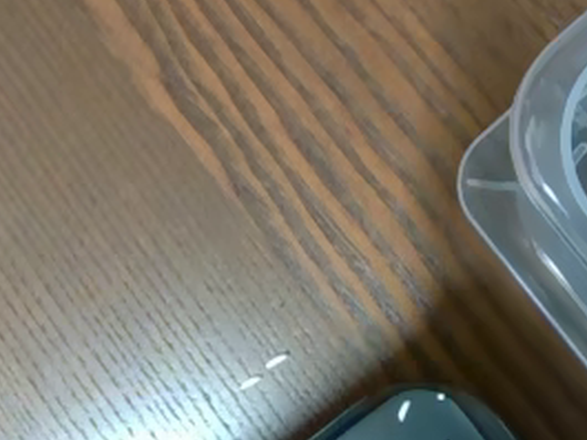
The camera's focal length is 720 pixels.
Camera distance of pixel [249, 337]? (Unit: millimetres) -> approximately 229 millimetres
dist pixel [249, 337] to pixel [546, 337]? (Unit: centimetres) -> approximately 9.2 centimetres
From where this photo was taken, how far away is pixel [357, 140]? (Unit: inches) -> approximately 8.9 inches
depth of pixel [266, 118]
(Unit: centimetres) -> approximately 23.2 centimetres
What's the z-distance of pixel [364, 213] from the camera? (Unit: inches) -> approximately 8.9 inches
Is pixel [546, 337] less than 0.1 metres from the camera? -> no
